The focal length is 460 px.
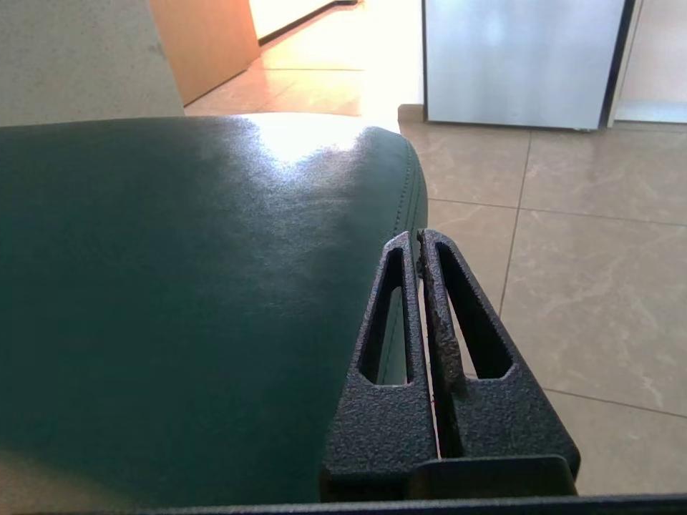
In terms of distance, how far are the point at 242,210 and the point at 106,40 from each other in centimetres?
50.4

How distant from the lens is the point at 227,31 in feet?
7.98

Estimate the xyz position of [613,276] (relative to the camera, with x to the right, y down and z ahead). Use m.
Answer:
(0.610, 0.042, 0.990)

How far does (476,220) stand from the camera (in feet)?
4.01

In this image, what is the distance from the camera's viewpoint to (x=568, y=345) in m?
0.86

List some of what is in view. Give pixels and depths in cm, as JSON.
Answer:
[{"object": "tiled floor", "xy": [636, 286], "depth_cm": 95.7}]

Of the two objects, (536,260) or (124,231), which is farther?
(536,260)

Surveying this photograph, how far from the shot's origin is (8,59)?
0.51 m

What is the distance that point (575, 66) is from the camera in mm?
1439

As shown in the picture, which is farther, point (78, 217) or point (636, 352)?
point (636, 352)

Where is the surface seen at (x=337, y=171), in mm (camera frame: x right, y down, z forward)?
(-3, -50, 269)

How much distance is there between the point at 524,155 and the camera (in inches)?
58.38

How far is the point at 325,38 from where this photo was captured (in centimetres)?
296.5

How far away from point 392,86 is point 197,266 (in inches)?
81.98

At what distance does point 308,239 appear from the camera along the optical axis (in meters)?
0.22

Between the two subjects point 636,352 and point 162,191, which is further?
point 636,352

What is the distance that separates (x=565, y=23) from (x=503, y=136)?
15.60 inches

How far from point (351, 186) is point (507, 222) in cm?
104.9
